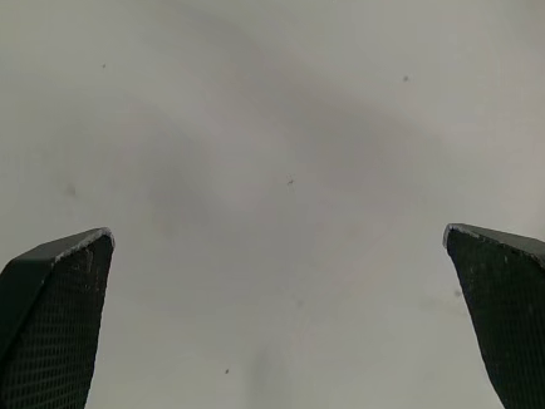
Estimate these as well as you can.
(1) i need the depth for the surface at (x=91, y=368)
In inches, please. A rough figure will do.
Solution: 3 in
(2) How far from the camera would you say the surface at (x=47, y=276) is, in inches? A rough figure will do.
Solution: 3 in
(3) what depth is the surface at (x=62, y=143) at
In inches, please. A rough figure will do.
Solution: 7 in
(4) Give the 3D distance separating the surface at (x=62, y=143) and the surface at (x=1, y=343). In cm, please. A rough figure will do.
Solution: 12 cm
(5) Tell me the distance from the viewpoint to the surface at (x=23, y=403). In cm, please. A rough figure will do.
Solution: 6 cm
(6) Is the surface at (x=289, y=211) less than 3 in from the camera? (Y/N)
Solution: N
